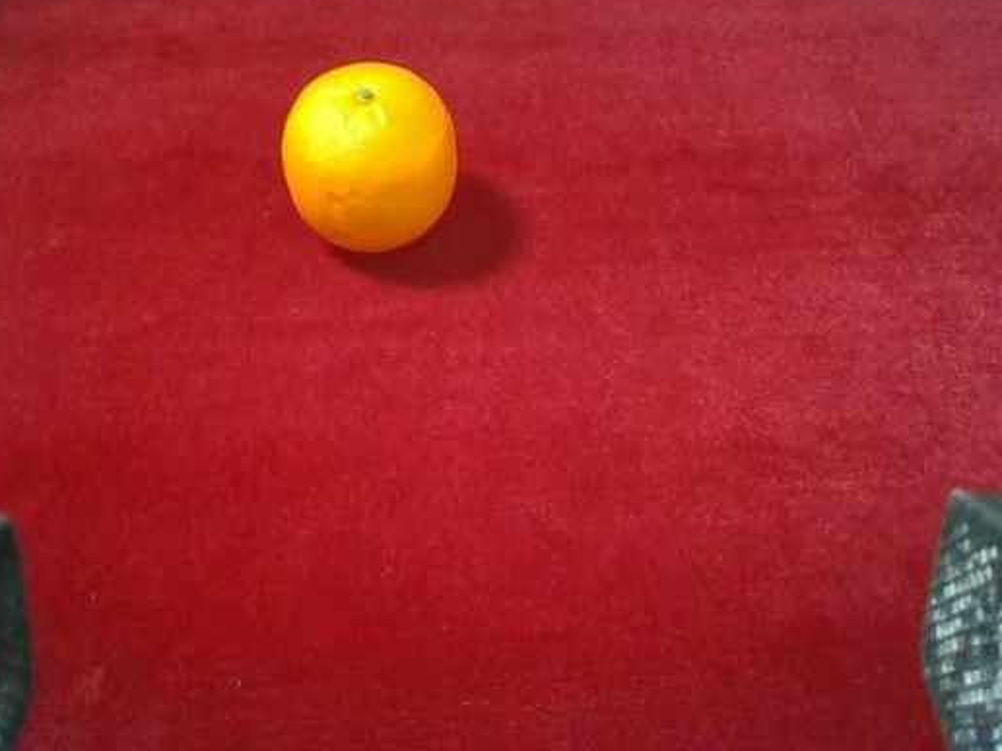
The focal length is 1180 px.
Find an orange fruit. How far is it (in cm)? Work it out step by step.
Pixel: (367, 134)
Edge pixels: (369, 63), (369, 251)
Apparent span = 251 - 63 = 188 px
Physical span: about 7.8 cm
Depth = focal length * physical span / apparent span = 1180 * 7.8 / 188 = 49.0 cm
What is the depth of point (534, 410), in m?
0.461
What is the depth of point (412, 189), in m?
0.475
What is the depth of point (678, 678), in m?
0.392
